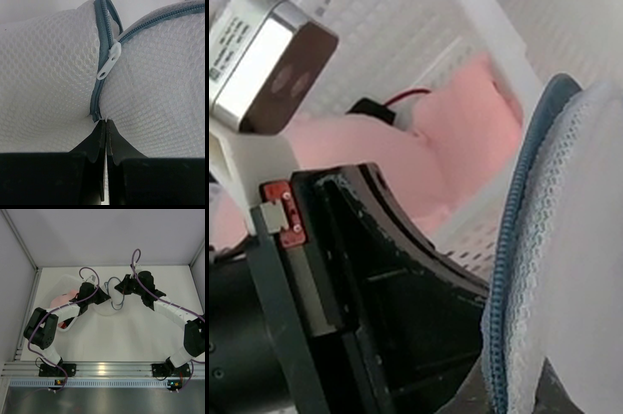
camera depth of the spot at pixel [286, 37] ... 20 cm.
camera range to the spot at pixel [569, 401] ... 10 cm.
the spot at pixel [299, 124] camera depth ... 47 cm.
the spot at pixel [605, 308] camera depth ... 17 cm.
camera depth of the spot at pixel [238, 228] ... 45 cm.
the spot at pixel [435, 221] camera distance ... 40 cm.
the spot at pixel [407, 70] z distance from camera ... 53 cm.
